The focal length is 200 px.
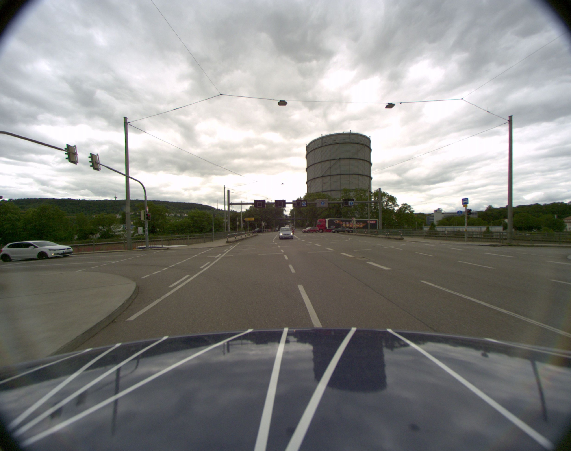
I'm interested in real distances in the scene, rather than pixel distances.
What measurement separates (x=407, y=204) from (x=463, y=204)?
151ft

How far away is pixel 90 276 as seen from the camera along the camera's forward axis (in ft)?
24.7

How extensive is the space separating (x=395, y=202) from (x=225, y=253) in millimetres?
61410

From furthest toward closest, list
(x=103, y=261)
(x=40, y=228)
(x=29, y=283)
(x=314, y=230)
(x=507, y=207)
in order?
(x=40, y=228)
(x=314, y=230)
(x=507, y=207)
(x=103, y=261)
(x=29, y=283)

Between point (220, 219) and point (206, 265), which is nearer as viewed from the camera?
point (206, 265)

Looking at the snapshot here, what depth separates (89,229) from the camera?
60.8 m

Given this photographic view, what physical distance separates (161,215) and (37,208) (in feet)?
121

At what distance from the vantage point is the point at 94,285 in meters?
5.98

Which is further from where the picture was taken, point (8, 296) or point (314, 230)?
point (314, 230)

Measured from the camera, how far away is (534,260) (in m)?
9.21

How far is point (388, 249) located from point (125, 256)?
18952 millimetres

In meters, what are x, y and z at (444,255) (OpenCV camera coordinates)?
(8.46, 1.52, 10.78)

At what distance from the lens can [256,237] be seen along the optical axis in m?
32.4

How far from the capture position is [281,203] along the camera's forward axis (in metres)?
32.3

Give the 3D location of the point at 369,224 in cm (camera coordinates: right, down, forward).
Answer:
(2022, -65, 4888)

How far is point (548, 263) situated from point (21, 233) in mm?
100482

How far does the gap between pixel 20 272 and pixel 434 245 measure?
87.0ft

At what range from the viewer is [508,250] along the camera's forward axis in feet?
44.2

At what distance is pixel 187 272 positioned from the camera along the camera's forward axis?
26.9 feet

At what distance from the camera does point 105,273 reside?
878 cm

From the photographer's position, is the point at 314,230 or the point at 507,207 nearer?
the point at 507,207

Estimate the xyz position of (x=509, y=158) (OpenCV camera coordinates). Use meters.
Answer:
(20.56, -6.36, 18.50)

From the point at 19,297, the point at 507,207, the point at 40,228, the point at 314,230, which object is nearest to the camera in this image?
the point at 19,297
